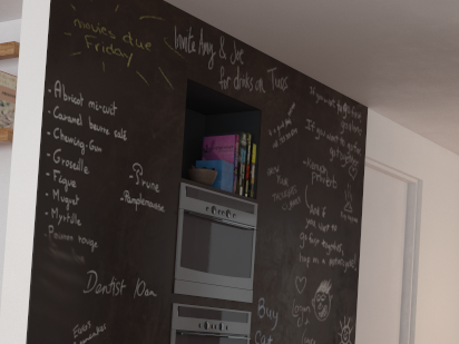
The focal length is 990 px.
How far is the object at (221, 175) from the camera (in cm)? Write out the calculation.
Endpoints: (195, 166), (234, 167)
True size ≈ 17.8 cm
Apparent size = √((234 − 195)² + (167 − 166)²) = 39 px
Distance = focal length × true size / apparent size = 990 × 17.8 / 39 = 451.8 cm
